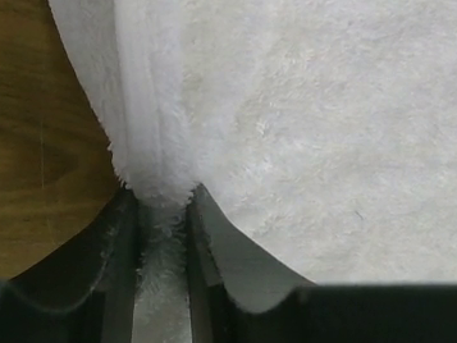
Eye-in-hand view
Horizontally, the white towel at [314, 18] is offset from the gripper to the right.
